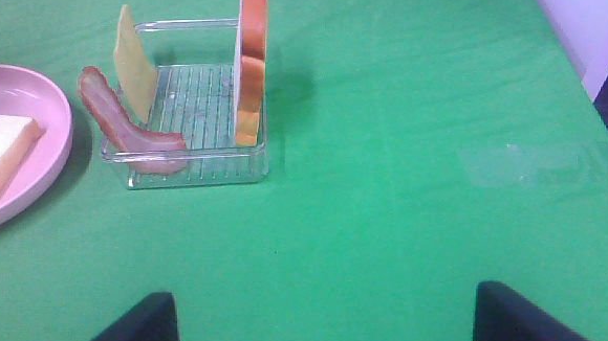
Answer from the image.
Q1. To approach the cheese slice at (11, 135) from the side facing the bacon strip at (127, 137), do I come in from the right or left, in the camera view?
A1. right

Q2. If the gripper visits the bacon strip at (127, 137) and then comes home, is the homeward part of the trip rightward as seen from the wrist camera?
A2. yes

